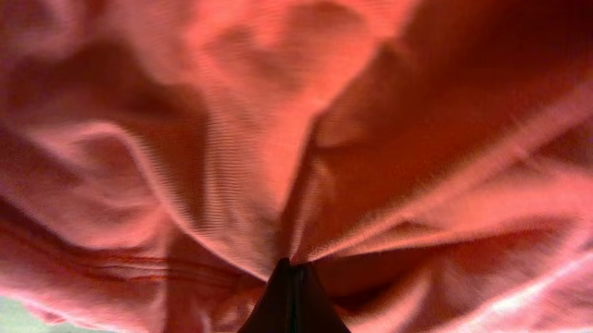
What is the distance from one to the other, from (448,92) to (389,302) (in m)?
0.07

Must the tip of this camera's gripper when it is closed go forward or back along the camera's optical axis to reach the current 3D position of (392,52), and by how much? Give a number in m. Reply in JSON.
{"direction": "back", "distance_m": 0.017}

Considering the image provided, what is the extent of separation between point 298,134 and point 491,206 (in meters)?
0.06

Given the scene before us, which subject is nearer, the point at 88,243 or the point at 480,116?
the point at 480,116

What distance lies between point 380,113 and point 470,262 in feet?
0.21

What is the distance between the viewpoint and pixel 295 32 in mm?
74

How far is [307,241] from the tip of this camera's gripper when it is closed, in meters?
0.01

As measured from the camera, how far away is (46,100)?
82mm

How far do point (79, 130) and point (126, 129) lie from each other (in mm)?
14

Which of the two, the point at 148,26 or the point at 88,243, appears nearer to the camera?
the point at 148,26

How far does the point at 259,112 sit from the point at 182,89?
0.074 ft

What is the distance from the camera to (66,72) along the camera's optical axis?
0.08 metres

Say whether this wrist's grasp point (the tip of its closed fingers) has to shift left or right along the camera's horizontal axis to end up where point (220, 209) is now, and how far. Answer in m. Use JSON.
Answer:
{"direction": "left", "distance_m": 0.023}

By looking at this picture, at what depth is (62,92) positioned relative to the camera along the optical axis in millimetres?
82

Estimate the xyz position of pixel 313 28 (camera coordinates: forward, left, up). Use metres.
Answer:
(0.074, -0.004, 0.034)

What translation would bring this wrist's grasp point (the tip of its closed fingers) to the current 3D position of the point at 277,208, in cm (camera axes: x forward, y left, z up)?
(0.2, 0.5, 2.0)

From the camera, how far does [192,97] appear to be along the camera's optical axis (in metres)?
0.08

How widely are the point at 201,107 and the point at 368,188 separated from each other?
5.4 cm

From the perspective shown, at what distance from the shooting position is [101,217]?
10.0 centimetres

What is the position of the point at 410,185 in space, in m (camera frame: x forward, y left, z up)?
(0.088, -0.033, -0.005)

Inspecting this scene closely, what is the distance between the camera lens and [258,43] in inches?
2.99

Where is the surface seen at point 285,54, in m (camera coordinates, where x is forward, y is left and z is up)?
(0.077, 0.003, 0.029)

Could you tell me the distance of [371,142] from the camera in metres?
0.09

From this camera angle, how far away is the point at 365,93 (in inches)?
3.31
